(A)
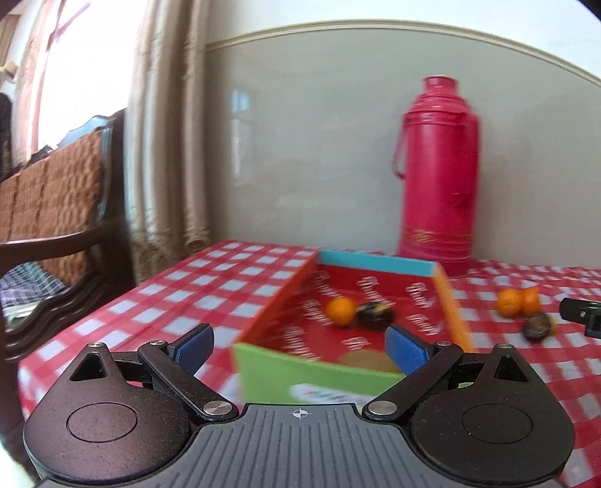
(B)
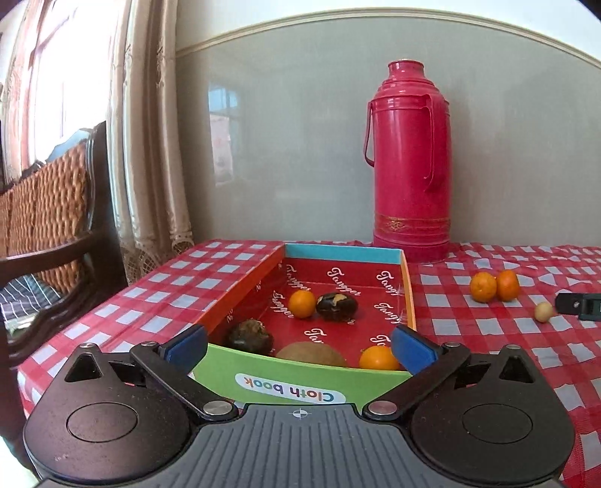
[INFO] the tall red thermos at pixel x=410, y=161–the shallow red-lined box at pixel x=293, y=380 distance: 0.345 m
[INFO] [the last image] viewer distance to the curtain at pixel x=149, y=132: 0.522 m
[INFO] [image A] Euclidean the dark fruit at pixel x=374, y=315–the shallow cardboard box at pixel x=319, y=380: 0.121 m
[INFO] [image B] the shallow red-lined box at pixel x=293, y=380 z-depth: 0.153 m
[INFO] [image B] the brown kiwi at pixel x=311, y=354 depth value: 0.172 m
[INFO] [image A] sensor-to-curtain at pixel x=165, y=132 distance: 0.506 m
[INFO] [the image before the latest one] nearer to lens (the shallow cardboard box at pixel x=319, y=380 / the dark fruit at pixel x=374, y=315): The shallow cardboard box
